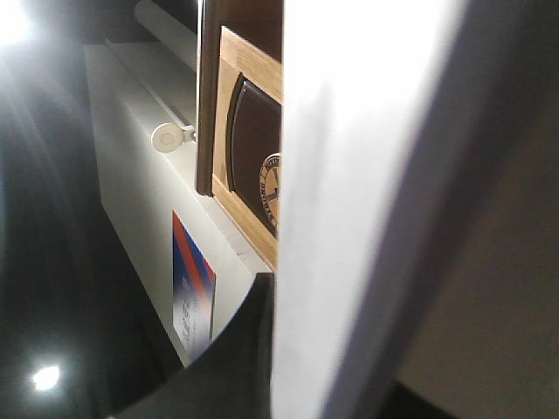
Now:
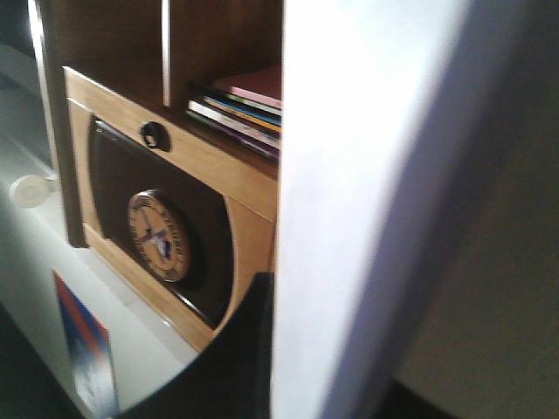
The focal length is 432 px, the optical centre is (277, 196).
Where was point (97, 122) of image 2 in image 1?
[244, 82]
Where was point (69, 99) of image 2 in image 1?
[221, 56]
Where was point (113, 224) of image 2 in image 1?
[241, 179]
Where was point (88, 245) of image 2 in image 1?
[213, 194]
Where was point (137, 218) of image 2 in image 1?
[268, 176]
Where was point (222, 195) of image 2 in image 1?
hidden
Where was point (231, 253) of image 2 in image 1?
hidden
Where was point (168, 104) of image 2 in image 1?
hidden
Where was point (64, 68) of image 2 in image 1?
[221, 27]
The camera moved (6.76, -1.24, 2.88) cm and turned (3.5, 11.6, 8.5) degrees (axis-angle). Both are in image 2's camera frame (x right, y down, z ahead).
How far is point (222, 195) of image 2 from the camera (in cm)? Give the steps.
Match in image 1: hidden, so can't triangulate
Estimated depth ≈ 60.6 cm
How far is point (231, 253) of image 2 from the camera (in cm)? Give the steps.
Match in image 1: hidden, so can't triangulate
Estimated depth ≈ 64.3 cm
